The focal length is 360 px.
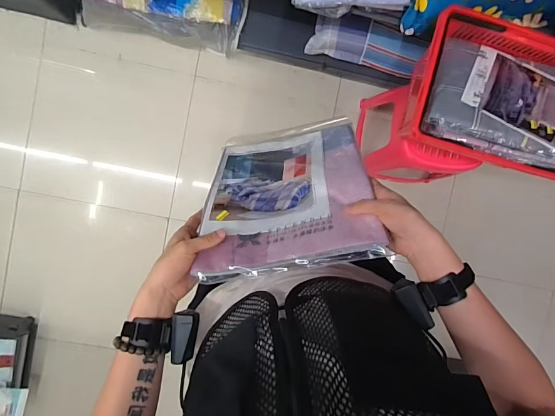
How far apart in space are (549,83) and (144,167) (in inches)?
61.78

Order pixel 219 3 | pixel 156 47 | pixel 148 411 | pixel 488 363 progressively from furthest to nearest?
1. pixel 156 47
2. pixel 219 3
3. pixel 148 411
4. pixel 488 363

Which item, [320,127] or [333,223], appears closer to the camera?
[333,223]

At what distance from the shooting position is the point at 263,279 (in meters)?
0.546

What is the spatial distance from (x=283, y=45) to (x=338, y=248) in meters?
1.113

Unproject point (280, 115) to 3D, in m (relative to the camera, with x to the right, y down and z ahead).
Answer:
(0.016, -0.408, 1.574)

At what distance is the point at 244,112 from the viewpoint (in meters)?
1.560

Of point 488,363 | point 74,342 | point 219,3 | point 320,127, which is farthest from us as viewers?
point 74,342

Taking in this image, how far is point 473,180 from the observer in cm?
169.4

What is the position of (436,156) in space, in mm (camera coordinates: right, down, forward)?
(505, -161, 1107)

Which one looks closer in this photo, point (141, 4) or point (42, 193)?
point (141, 4)

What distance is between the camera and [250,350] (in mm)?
391

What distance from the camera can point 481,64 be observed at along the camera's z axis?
87.6cm

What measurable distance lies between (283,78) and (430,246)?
1219mm

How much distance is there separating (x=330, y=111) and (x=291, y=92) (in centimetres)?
18.8

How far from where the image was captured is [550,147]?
0.819m

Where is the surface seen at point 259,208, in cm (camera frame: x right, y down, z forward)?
(-3.0, 0.2, 60.8)

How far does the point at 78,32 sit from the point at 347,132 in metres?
1.319

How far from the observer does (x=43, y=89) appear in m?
1.501

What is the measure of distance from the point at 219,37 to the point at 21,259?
1.211m

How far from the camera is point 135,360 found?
477 millimetres

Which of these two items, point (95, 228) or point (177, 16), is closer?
point (177, 16)

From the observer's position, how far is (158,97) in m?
1.586
